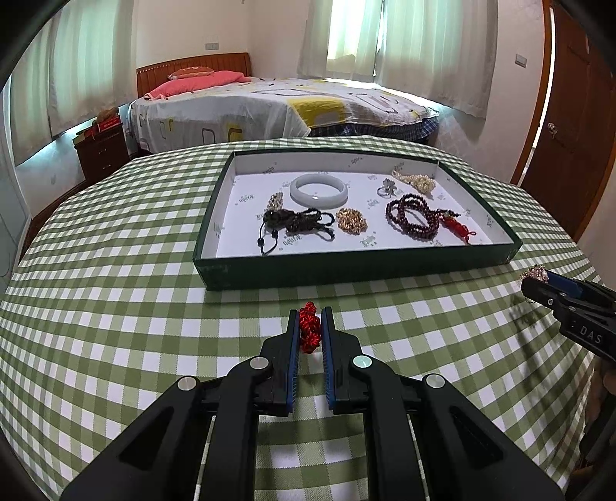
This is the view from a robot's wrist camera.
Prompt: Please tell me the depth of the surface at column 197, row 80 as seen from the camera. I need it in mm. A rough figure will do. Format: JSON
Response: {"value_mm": 1405}

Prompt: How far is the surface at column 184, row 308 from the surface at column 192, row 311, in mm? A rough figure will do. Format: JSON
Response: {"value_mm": 7}

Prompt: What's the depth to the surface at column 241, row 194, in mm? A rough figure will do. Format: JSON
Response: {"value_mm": 267}

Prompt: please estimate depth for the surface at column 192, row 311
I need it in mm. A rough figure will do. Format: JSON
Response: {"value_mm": 156}

